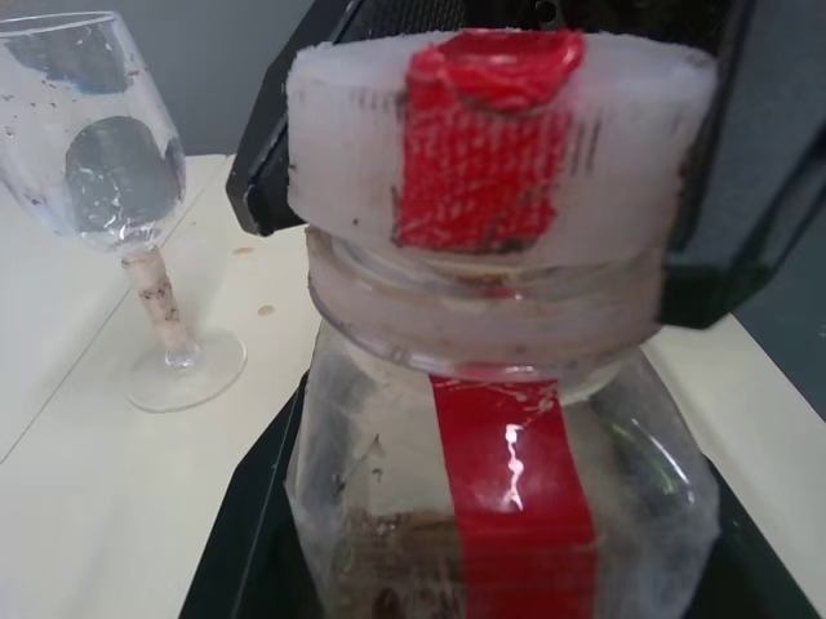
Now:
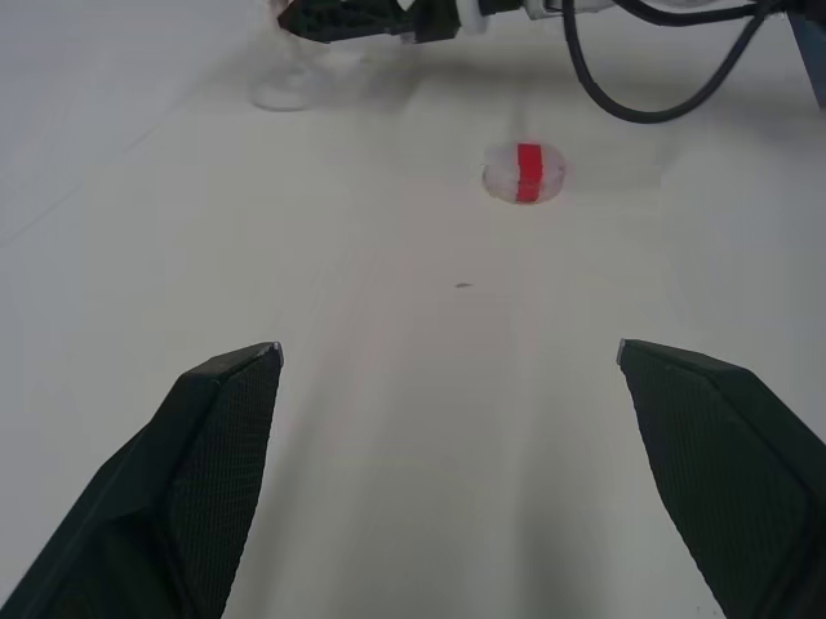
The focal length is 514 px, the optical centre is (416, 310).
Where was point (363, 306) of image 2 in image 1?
out of view
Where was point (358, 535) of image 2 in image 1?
out of view
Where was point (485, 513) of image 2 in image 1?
out of view
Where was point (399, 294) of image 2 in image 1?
out of view
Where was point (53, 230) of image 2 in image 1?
out of view
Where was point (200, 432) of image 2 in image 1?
on the gripper
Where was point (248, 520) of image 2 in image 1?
on the gripper
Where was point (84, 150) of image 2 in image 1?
out of view
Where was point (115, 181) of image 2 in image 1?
out of view
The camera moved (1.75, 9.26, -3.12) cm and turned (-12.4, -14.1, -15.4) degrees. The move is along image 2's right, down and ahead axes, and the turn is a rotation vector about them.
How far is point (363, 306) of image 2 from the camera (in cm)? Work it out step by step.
In image 1: out of view, so can't triangulate
Estimated depth ≈ 21.6 cm
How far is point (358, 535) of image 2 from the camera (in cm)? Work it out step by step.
In image 1: out of view, so can't triangulate
Estimated depth ≈ 15.6 cm
